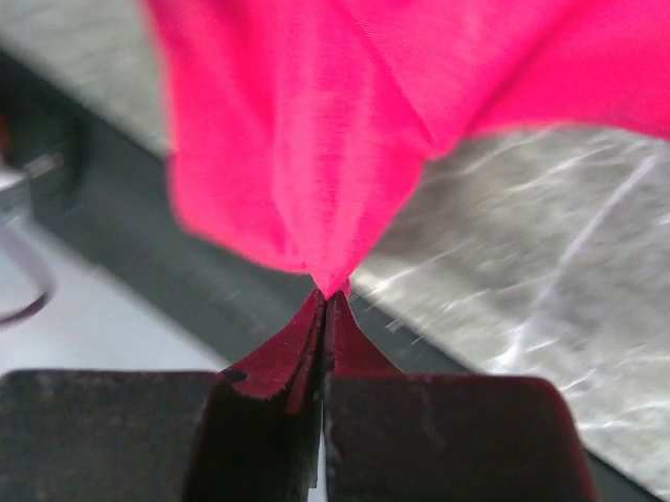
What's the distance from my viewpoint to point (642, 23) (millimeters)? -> The camera is 116 mm from point (642, 23).
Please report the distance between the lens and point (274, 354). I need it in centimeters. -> 8.8 cm, roughly.
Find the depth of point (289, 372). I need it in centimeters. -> 7.7 cm, roughly.
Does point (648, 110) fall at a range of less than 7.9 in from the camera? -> Yes
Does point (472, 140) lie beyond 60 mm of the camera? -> Yes
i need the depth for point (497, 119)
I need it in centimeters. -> Roughly 14.5 cm.
